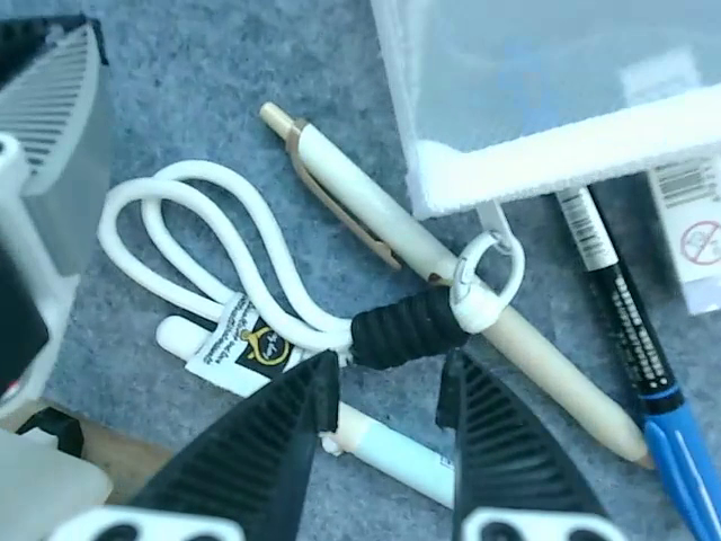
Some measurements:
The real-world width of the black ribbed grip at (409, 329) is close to 1.7 centimetres.
